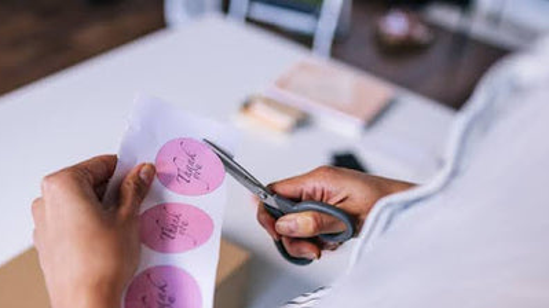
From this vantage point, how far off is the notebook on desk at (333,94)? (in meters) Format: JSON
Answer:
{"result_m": 1.322}
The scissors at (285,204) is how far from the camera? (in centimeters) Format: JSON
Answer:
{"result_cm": 82.0}
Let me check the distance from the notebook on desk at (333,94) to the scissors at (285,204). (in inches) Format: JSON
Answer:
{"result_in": 21.0}
